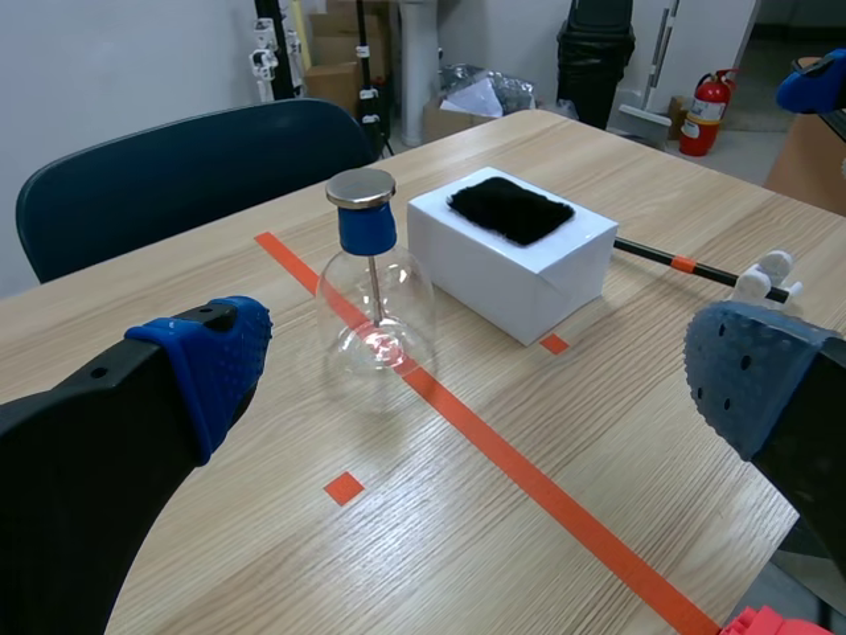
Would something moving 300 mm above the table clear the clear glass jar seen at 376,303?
yes
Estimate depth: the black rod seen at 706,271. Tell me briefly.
Depth: 481 mm.
